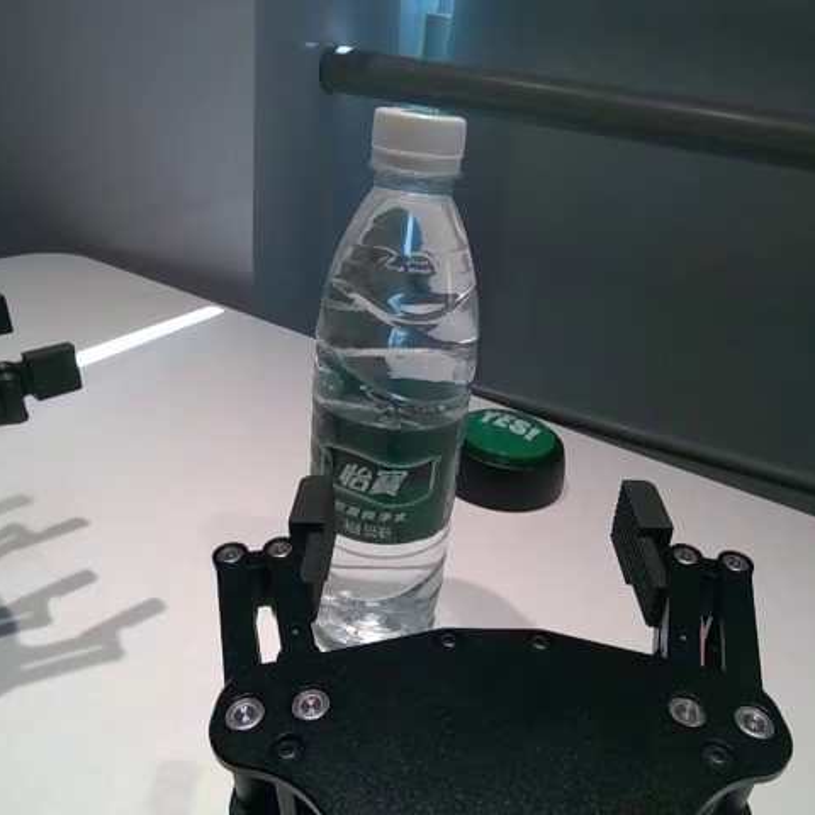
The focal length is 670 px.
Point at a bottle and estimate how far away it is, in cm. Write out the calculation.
Pixel: (393, 367)
Endpoints: (313, 375), (470, 382)
Apparent size = √((470 - 313)² + (382 - 375)²) = 157 px
True size ≈ 6.0 cm
Depth = focal length × true size / apparent size = 670 × 6.0 / 157 = 25.6 cm
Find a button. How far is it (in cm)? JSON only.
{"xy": [508, 450], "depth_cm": 41.3}
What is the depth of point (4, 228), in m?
0.825
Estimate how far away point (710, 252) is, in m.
0.886
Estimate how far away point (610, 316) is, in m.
0.973
